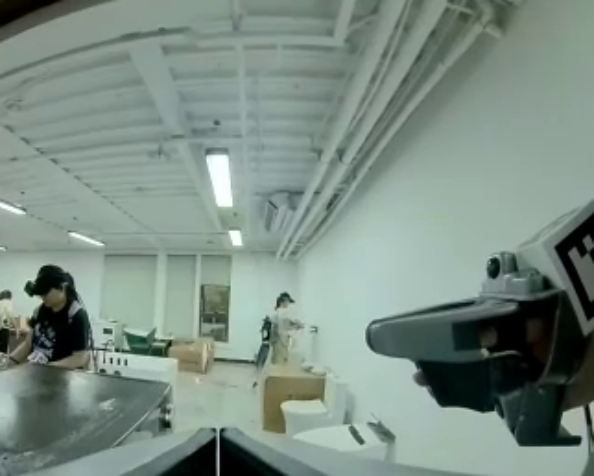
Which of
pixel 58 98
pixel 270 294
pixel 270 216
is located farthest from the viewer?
pixel 270 294

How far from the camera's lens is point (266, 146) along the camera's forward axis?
275.5 cm

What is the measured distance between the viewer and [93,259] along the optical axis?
13.885ft

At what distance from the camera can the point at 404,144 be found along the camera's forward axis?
2146 mm

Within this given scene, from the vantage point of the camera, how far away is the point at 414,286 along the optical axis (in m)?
1.899

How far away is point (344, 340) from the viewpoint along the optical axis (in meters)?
2.982

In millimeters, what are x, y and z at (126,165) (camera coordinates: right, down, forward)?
(-1847, -906, 2764)

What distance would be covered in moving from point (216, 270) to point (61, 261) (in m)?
3.055

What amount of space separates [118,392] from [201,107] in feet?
7.083

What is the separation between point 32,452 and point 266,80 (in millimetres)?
2236

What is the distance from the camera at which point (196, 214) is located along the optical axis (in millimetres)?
4391

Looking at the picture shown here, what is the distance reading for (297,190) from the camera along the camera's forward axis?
12.484 ft

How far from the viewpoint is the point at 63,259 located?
13.260ft

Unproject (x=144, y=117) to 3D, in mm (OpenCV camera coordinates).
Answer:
(-1204, -1080, 2090)

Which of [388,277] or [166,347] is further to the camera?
[166,347]

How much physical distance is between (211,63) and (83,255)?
443.0 cm

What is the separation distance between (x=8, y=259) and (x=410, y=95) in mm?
6388

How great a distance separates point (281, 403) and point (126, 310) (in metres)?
3.277

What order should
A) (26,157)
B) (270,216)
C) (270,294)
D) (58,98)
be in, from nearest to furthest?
(58,98)
(26,157)
(270,216)
(270,294)

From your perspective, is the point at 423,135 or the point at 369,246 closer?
the point at 423,135

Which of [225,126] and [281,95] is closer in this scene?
[281,95]

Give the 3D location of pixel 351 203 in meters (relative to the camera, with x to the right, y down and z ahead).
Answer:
(0.602, -0.381, 3.233)

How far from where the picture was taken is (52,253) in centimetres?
398.1
